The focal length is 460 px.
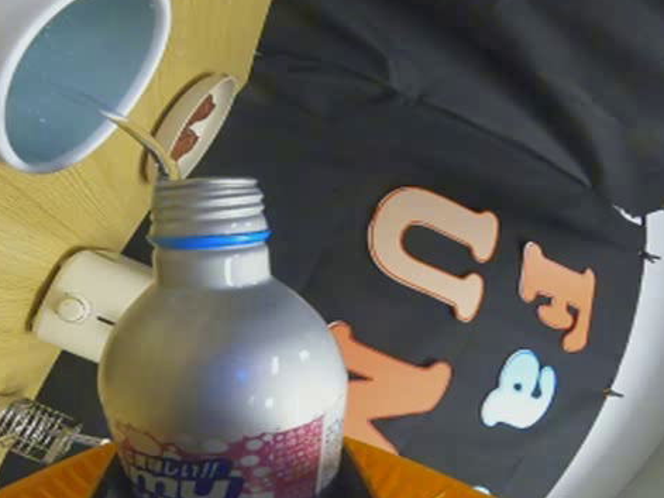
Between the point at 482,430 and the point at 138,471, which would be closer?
the point at 138,471

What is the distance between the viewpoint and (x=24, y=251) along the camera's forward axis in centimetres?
30.5

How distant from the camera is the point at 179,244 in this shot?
99 mm

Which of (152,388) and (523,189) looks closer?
(152,388)

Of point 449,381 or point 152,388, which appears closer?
point 152,388

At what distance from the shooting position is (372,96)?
939mm

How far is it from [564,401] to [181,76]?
110.1cm

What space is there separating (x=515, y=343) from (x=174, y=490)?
988 mm

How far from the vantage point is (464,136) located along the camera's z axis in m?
0.978

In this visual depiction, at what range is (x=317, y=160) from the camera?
0.923m

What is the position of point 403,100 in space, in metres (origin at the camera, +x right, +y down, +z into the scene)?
(0.169, -0.366, 0.958)

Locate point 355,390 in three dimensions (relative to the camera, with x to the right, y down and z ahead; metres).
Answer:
(0.056, 0.313, 0.871)

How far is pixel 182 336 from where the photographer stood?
0.095 m

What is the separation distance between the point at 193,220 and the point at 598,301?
3.896ft

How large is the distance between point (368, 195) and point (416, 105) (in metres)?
0.265

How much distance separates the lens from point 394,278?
36.18 inches

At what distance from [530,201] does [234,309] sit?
41.07 inches

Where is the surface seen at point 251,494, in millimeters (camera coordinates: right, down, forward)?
(-17, 69, 97)

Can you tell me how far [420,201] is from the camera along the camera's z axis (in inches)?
37.38

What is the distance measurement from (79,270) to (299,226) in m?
0.540

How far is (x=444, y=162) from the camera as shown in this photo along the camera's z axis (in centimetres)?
96.8
